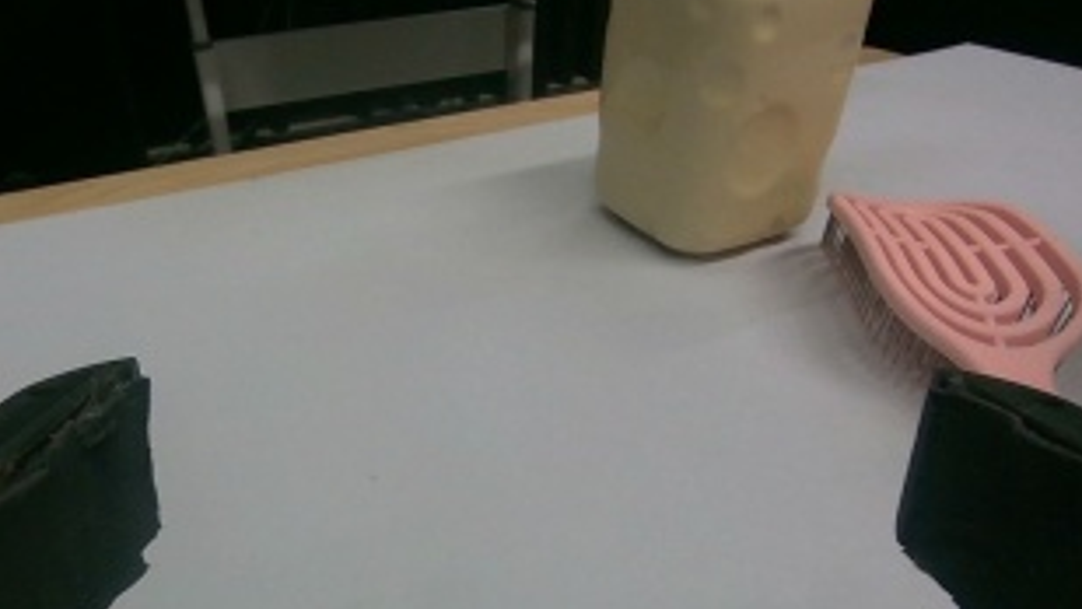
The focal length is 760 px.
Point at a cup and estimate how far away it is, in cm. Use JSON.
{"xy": [737, 26], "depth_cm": 27.6}
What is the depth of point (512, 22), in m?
1.84
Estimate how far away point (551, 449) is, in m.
0.24
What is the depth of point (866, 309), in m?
0.30
